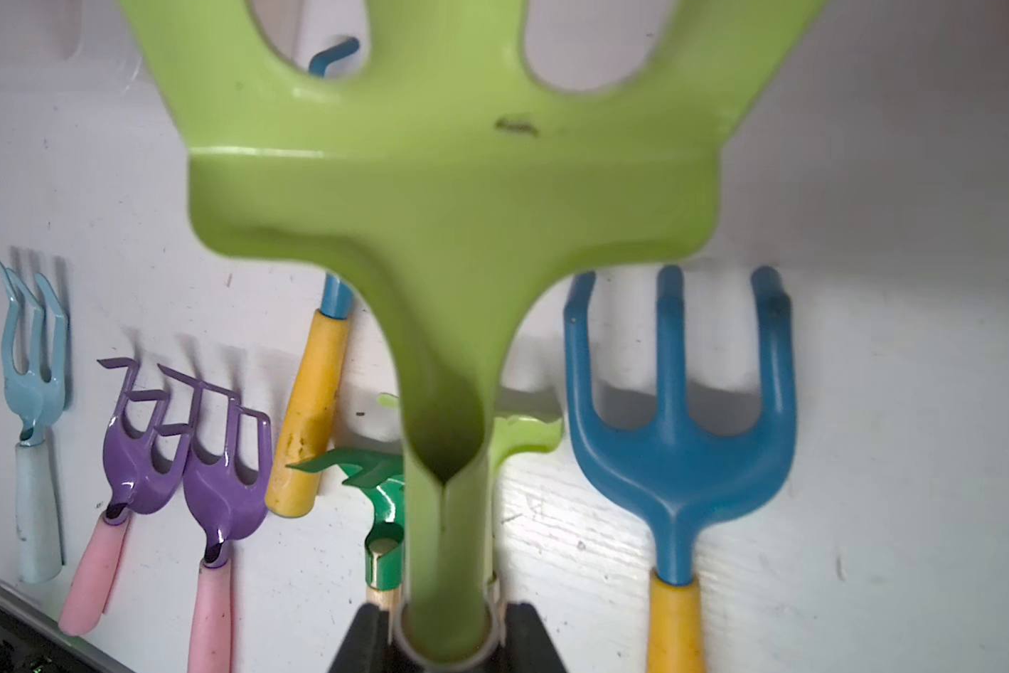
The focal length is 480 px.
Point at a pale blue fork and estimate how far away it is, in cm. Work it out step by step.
Pixel: (33, 395)
Edge pixels: (31, 292), (51, 578)
Apparent size = √((51 − 31)² + (578 − 292)²) = 287 px
True size ≈ 19.9 cm
Distance from the camera = focal length × true size / apparent size = 480 × 19.9 / 287 = 33.3 cm
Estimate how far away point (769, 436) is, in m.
0.16
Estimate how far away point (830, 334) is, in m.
0.17
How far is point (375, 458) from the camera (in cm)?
23.8
